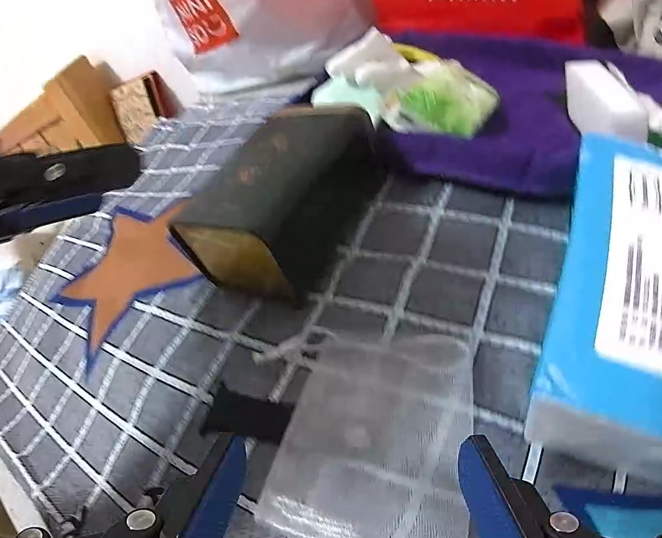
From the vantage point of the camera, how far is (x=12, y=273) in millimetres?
800

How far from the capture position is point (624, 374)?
0.10 metres

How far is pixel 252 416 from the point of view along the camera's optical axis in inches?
7.64

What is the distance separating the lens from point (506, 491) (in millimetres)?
75

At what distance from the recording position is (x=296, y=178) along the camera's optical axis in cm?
21.0

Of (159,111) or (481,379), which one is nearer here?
(481,379)

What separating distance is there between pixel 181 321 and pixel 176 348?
2.1 cm

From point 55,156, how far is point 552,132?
30.8 cm

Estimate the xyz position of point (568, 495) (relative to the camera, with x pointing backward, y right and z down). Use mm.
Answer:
(-125, 98, 89)

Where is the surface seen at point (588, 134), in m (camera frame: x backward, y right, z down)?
(-0.177, 0.135, -0.078)

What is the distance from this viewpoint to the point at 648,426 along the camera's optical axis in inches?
3.52

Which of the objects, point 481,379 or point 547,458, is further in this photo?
point 481,379

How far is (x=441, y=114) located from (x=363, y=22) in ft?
0.83

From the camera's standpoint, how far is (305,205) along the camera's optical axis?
0.693ft

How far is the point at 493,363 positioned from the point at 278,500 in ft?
0.39

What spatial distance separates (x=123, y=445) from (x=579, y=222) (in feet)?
0.88

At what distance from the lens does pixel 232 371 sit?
0.22m

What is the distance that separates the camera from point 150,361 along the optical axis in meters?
0.24

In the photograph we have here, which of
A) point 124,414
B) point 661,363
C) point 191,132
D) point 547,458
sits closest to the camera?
point 661,363

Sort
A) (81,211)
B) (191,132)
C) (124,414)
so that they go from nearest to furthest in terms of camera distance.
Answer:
(81,211) → (124,414) → (191,132)

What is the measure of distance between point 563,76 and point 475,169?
20.4 centimetres

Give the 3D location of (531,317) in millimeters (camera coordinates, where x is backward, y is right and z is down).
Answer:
(-184, 100, 21)

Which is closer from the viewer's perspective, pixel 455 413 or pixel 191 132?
pixel 455 413
